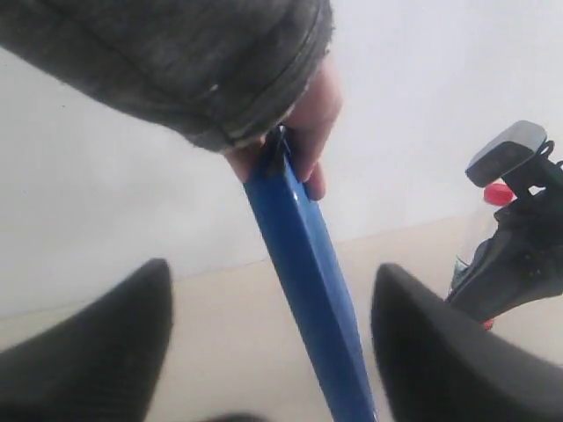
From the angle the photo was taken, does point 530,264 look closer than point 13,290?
Yes

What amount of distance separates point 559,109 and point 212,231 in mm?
747

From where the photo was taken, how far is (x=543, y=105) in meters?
0.864

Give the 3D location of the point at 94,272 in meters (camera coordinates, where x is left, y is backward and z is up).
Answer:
(0.259, -0.611, -0.113)

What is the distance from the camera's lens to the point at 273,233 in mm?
213

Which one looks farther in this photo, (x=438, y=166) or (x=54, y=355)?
(x=438, y=166)

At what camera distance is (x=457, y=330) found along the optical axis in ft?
0.270

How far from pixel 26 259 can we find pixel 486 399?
620 mm

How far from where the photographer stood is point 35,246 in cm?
56.3

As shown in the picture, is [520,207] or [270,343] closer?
[520,207]

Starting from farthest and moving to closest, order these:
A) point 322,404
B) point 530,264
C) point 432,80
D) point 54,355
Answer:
point 432,80
point 322,404
point 530,264
point 54,355

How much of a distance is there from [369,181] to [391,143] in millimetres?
76

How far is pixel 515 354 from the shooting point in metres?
0.074

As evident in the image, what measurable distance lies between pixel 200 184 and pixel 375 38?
0.336 meters

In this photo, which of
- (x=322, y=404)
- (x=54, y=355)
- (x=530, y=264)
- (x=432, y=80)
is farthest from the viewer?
(x=432, y=80)

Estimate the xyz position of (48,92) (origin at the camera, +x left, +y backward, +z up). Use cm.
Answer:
(26.0, -49.2, 11.1)

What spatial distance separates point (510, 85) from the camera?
2.612 ft

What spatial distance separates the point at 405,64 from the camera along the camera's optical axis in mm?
687

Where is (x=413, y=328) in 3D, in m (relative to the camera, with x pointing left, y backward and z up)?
(-0.028, -0.091, -0.029)

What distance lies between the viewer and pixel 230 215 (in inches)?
25.73

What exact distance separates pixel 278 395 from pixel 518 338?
0.361 meters

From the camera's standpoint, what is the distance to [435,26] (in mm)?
677

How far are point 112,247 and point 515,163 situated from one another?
50.4cm
